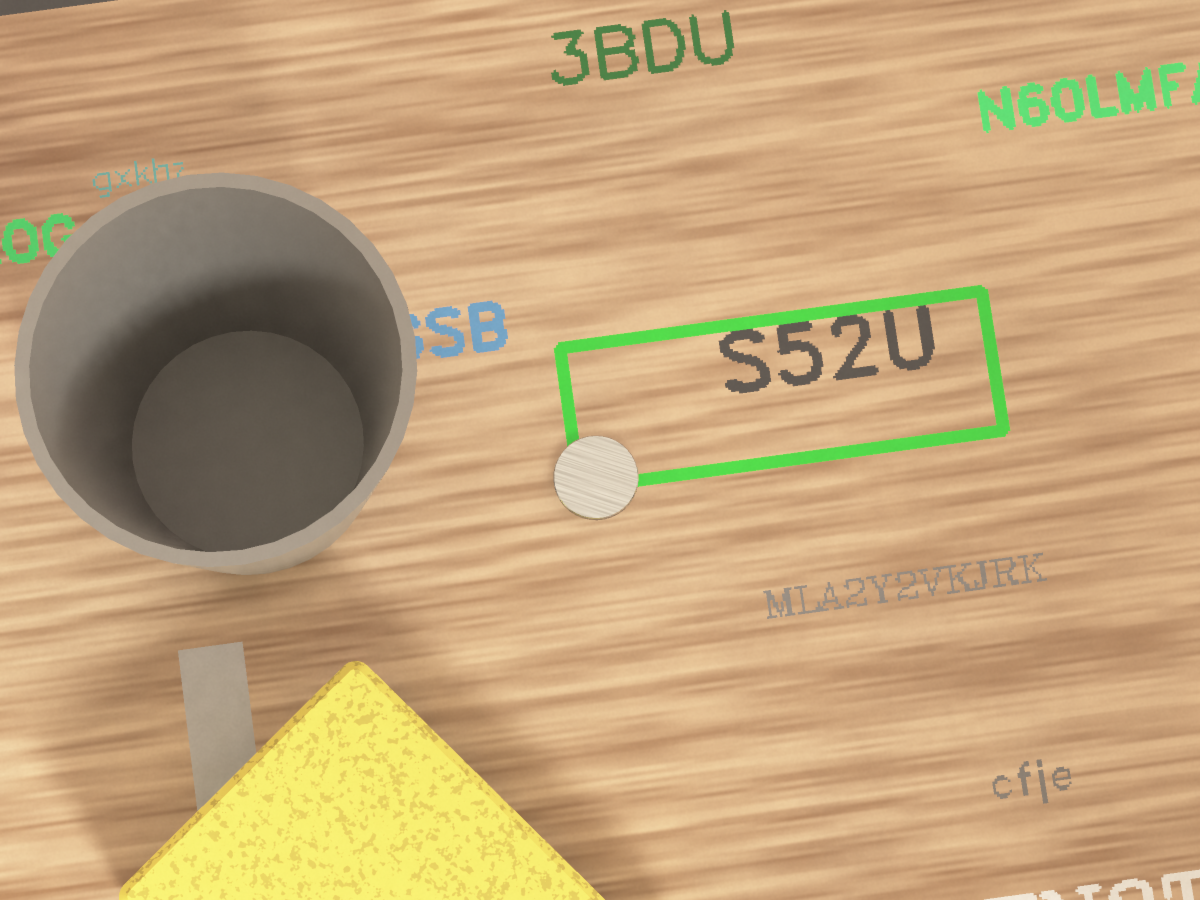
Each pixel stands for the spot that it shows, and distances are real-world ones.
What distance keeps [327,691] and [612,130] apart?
0.15 meters

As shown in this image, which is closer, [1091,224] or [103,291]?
[103,291]

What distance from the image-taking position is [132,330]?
95.0 centimetres

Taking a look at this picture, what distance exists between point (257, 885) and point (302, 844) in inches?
0.49

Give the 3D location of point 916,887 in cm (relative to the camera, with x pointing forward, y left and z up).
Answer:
(95.9, -6.8, -9.4)

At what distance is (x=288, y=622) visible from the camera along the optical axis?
3.182 ft

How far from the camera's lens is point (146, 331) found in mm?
956

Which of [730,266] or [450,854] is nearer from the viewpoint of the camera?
[450,854]

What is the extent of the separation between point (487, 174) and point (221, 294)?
0.231ft

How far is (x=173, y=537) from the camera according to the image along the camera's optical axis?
95.8 cm

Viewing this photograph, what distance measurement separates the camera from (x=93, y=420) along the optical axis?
3.091 feet

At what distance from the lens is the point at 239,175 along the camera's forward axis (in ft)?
2.96

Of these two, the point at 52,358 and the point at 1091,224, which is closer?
the point at 52,358

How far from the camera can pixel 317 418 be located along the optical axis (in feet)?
3.20

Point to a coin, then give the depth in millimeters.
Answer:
(595, 477), 974 millimeters

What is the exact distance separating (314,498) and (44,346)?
3.51 inches

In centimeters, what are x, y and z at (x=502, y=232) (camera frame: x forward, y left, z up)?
(98.6, 2.2, 4.8)

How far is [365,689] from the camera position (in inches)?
36.56
